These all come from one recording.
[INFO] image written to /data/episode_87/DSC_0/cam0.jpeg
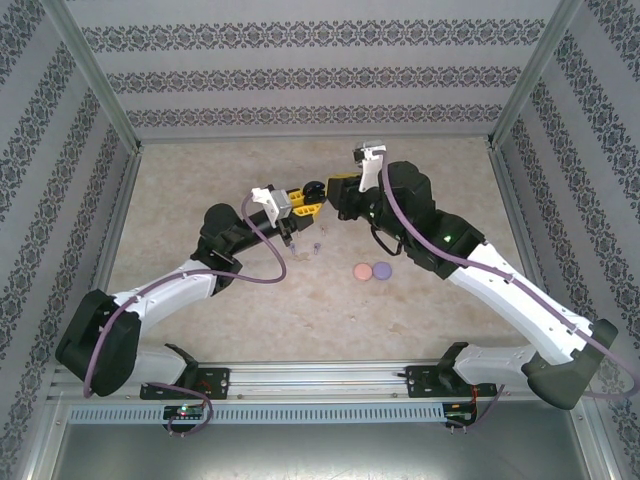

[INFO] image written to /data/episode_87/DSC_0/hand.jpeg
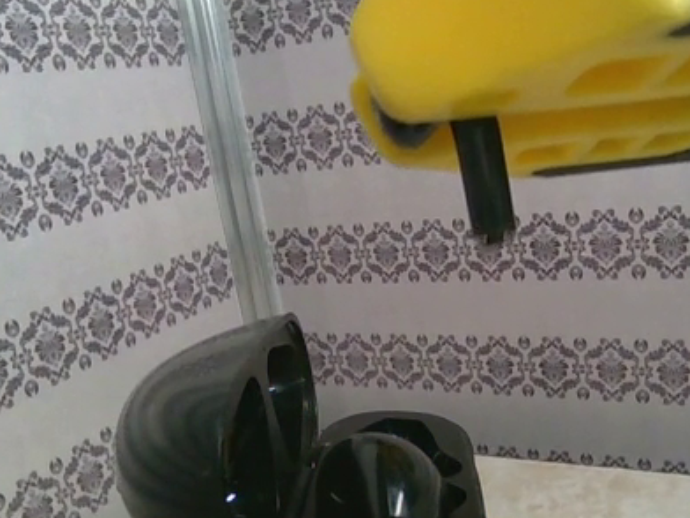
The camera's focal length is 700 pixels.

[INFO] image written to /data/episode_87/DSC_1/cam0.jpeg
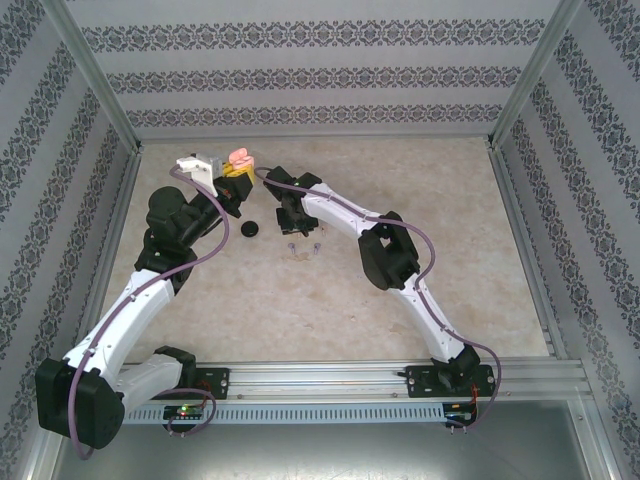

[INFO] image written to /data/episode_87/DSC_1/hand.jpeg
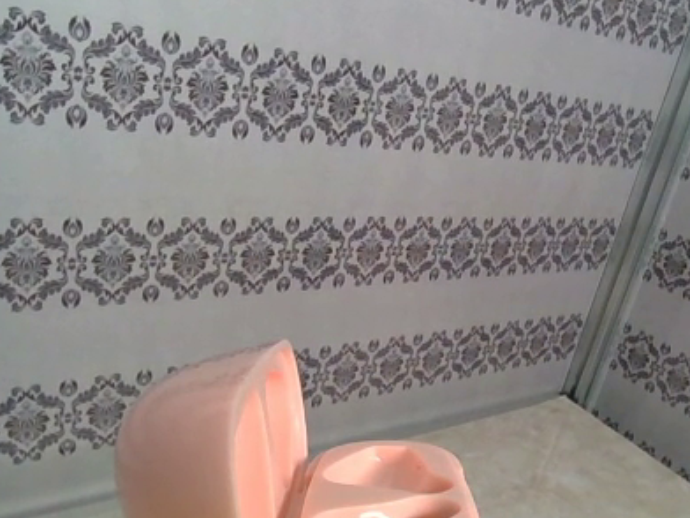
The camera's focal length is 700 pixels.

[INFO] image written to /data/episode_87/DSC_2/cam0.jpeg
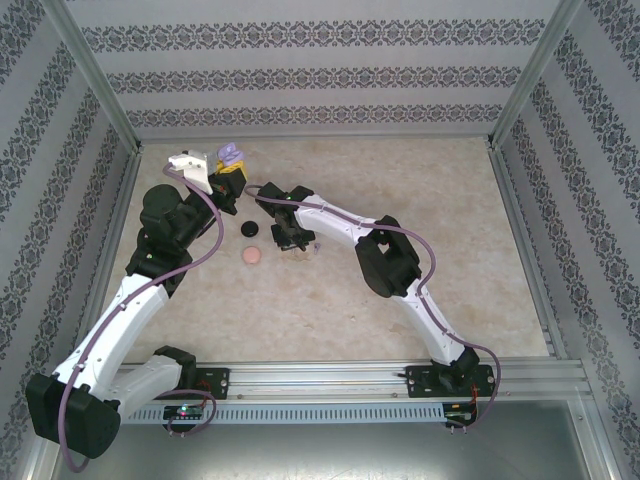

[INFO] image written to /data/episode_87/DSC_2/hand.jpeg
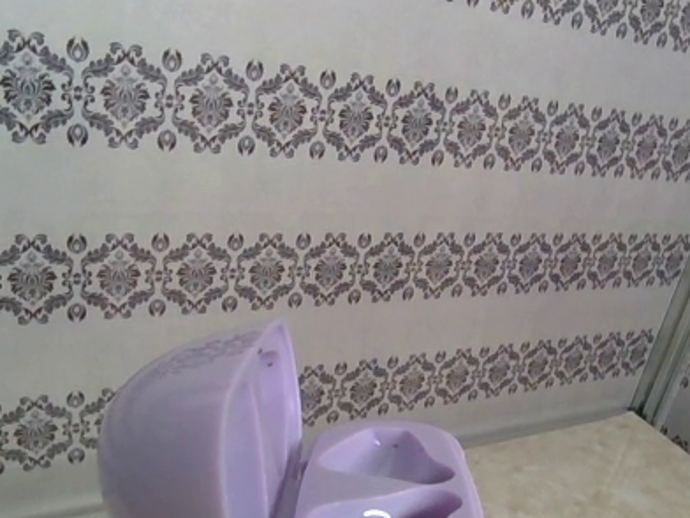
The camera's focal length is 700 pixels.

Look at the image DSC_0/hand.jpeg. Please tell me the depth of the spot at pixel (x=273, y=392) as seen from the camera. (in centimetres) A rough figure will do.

~9 cm.

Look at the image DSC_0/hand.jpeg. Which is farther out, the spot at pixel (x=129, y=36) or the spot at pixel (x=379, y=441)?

The spot at pixel (x=129, y=36).

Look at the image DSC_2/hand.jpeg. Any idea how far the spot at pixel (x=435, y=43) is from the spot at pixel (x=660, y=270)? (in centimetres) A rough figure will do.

~45 cm.

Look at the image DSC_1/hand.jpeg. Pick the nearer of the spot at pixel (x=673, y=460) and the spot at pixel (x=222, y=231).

The spot at pixel (x=222, y=231).

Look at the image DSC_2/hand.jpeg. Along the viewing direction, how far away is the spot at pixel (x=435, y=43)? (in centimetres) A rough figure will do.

~58 cm.

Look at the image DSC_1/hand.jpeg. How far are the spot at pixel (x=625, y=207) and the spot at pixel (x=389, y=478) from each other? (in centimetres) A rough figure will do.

~85 cm.

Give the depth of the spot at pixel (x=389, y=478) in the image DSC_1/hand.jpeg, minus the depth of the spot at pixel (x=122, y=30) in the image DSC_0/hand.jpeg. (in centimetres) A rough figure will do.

-63 cm.

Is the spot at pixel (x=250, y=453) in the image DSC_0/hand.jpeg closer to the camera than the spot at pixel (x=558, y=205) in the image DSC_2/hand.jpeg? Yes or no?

Yes.

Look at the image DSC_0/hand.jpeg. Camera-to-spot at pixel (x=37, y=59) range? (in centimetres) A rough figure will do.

~64 cm.

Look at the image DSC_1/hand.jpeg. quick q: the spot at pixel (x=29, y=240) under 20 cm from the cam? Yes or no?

No.

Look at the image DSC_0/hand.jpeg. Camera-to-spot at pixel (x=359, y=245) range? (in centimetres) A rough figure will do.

~79 cm.

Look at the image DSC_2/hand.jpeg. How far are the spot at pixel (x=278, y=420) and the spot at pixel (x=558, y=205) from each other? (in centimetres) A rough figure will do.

~68 cm.

